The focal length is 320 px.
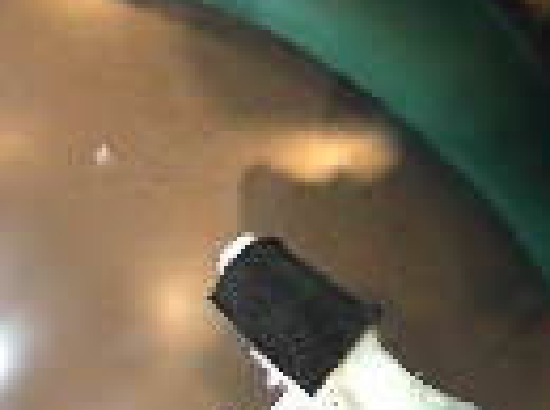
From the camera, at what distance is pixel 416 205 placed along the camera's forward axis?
9.7cm

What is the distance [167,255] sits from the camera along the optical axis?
0.109 metres

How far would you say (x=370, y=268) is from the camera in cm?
10.3

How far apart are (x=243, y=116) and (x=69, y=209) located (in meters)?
0.076

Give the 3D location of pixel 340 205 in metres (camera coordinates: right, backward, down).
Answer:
(0.019, -0.099, 0.000)

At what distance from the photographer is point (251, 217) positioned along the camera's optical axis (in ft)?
0.336

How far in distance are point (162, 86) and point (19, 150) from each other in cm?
7.0

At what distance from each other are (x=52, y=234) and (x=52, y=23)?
0.087 m

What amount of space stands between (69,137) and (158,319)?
3.14 inches

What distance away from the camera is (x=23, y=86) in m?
0.097

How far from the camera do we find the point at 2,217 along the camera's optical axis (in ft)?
0.366

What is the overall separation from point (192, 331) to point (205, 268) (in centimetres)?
2.8

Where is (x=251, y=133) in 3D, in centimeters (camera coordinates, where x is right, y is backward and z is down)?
(-0.6, -9.7, -2.1)

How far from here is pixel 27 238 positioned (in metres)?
0.113

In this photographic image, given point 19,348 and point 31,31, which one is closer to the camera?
point 31,31

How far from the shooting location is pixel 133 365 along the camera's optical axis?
123 millimetres

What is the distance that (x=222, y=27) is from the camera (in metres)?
0.090

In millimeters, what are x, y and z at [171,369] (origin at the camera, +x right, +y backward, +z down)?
(-40, -120, 70)

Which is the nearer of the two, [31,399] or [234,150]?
[234,150]

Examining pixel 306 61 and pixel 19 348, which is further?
pixel 19 348

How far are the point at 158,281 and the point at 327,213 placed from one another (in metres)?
0.064
